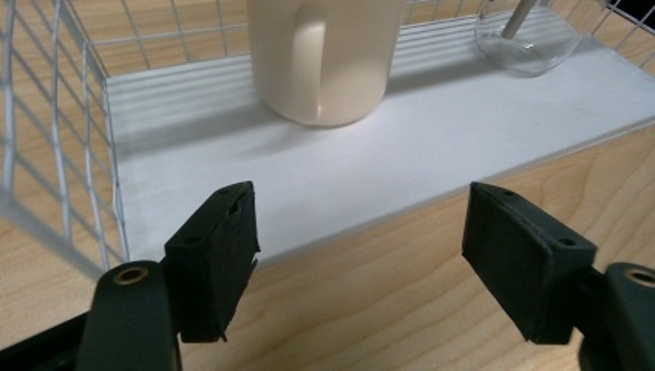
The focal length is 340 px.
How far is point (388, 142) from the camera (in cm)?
20.2
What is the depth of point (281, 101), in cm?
19.1
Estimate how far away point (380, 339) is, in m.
0.152
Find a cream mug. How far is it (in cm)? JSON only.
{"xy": [325, 53], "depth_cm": 15.6}
